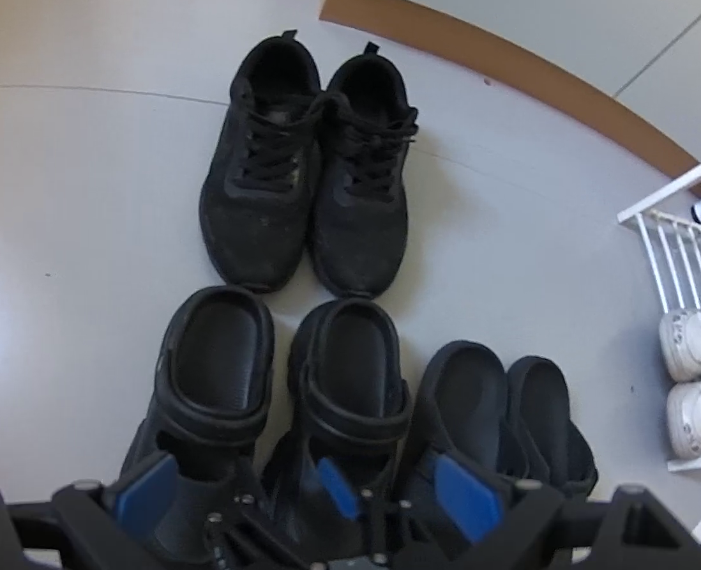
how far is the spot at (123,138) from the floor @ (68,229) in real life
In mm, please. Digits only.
129
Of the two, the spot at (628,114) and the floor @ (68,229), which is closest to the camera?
floor @ (68,229)
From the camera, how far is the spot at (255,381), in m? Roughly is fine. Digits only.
0.37
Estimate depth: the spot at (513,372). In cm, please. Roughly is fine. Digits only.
49
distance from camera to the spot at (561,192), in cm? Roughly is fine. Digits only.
68
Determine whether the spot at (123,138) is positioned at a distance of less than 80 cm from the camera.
Yes.
